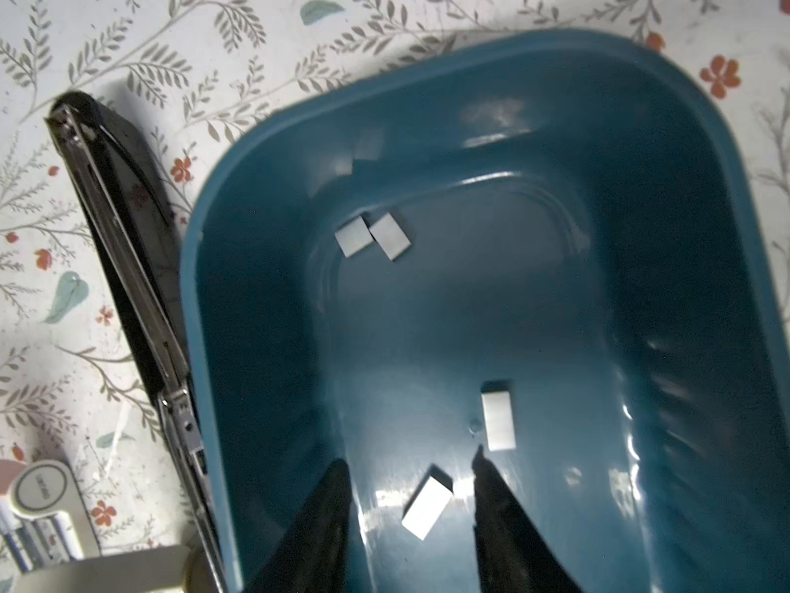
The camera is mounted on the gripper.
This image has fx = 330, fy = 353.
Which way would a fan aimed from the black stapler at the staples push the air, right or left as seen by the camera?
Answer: right
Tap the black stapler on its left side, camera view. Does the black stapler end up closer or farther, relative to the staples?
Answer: closer
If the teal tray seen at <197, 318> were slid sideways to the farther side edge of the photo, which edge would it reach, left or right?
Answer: right
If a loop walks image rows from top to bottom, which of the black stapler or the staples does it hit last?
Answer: the staples
